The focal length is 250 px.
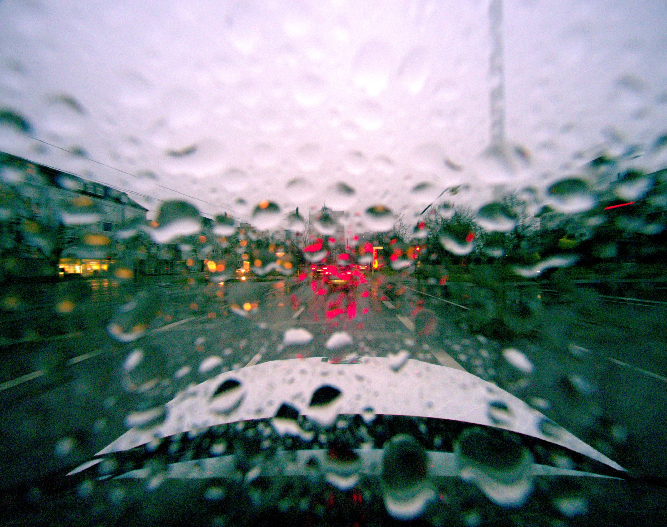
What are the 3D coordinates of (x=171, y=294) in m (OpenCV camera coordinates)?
(-15.41, 2.95, 23.10)

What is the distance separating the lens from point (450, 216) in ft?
115

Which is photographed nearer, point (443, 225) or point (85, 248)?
point (443, 225)

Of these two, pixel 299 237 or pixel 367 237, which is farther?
pixel 299 237

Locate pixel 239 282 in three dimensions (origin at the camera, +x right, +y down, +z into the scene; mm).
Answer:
(-8233, 1714, 20742)

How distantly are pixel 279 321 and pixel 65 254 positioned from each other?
5194 cm

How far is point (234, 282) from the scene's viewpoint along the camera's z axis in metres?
22.1

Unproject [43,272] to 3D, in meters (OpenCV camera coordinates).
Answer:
(-42.32, 1.53, 35.85)

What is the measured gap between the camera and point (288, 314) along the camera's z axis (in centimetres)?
756

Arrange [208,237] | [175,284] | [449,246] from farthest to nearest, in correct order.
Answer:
[208,237] > [449,246] > [175,284]

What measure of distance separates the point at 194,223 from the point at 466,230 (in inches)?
2823

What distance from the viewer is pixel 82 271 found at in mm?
41174

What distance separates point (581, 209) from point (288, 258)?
2441 cm

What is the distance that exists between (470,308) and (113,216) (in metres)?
61.3

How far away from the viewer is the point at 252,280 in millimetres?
21644

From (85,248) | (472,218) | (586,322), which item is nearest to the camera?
(586,322)

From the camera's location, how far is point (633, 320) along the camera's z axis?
599cm

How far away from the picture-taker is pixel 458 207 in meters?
34.8

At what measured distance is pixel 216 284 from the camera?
2168 centimetres

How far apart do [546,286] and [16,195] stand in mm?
60073

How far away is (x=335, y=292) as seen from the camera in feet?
43.0

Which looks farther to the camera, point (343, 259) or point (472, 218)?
point (472, 218)

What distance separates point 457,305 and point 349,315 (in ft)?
18.2
